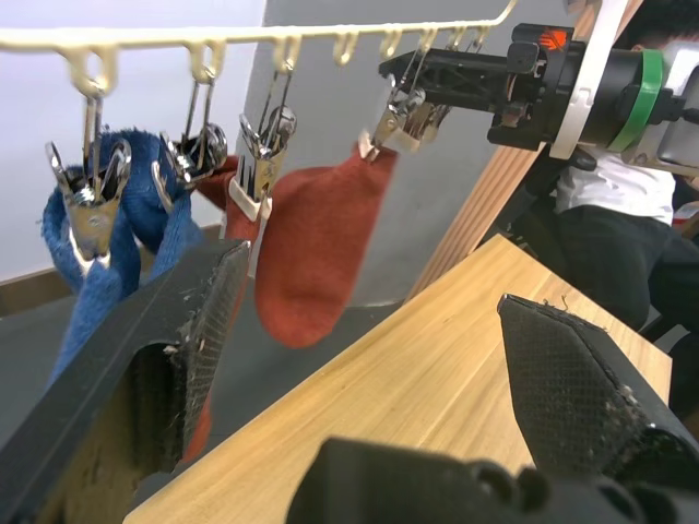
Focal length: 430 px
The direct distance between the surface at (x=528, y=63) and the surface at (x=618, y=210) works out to 0.884 m.
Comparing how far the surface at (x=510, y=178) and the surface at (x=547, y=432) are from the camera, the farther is the surface at (x=510, y=178).
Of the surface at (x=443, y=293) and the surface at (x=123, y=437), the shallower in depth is the surface at (x=123, y=437).
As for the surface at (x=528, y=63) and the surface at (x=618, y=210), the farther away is the surface at (x=618, y=210).
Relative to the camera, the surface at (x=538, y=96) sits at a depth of 0.202 m.
